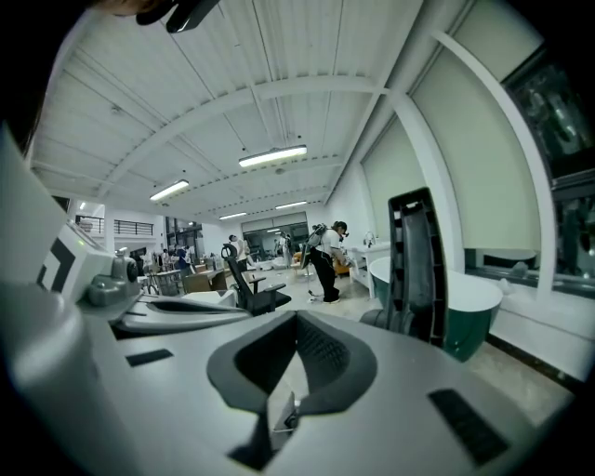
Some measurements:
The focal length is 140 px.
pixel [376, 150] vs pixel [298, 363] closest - pixel [298, 363]
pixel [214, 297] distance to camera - 1.44 meters
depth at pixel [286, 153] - 2.08 meters
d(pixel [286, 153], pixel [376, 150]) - 1.55 meters
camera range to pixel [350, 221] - 3.50 meters
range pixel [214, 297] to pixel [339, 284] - 2.28 meters
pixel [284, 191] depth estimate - 4.35 meters
